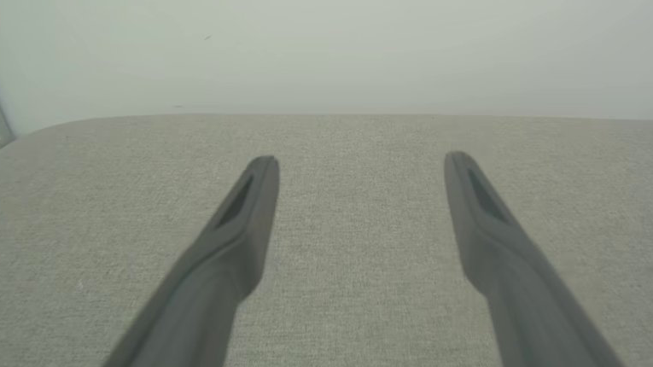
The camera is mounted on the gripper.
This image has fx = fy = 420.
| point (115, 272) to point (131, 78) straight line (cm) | 48 |
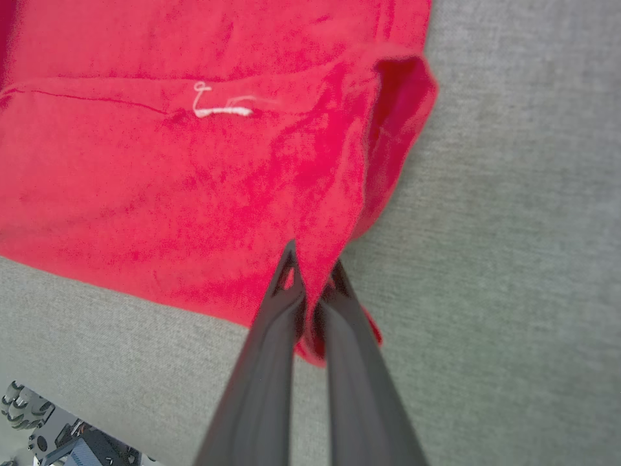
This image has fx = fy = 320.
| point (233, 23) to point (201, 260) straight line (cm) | 10 |
